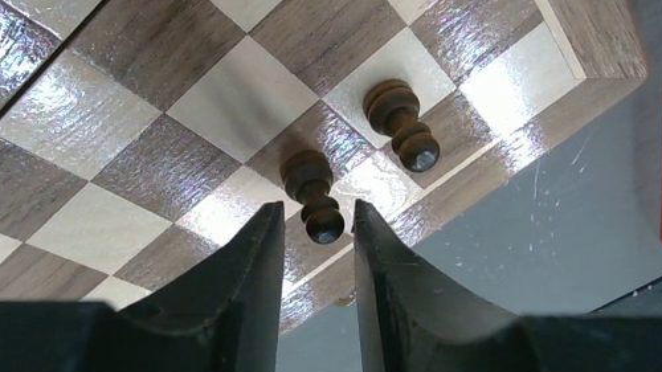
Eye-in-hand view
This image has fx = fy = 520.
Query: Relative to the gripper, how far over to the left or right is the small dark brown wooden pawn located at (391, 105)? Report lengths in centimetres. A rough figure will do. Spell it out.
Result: Two centimetres to the right
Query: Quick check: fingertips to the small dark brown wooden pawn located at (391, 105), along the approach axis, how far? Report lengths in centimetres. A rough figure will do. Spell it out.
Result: Two centimetres
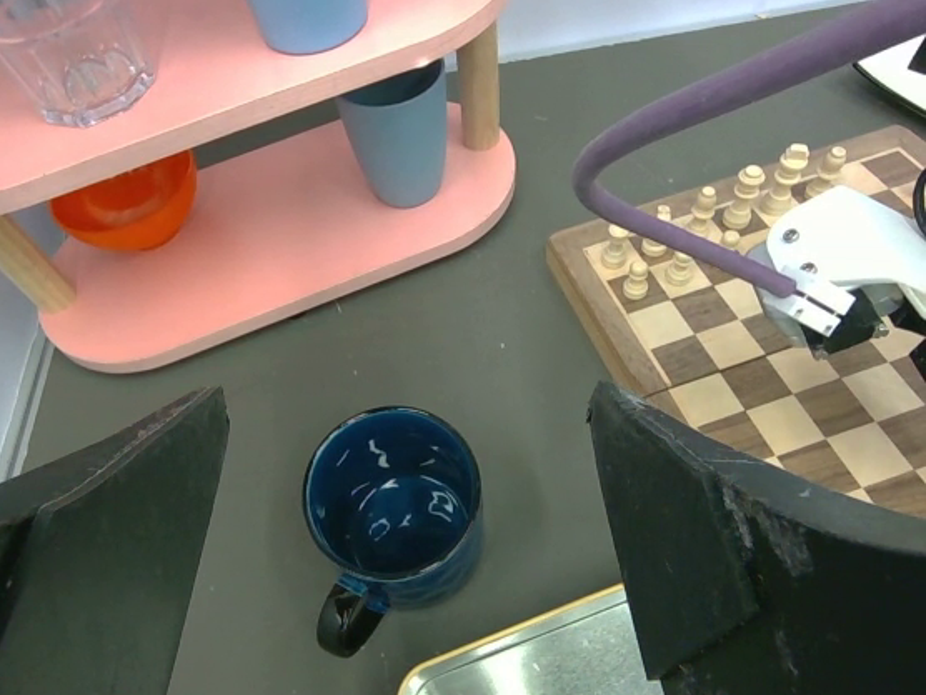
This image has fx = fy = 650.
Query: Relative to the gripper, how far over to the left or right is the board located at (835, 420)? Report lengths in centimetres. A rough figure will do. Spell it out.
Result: Twenty-four centimetres to the right
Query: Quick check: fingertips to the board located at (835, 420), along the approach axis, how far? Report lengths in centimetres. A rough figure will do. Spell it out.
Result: Eleven centimetres
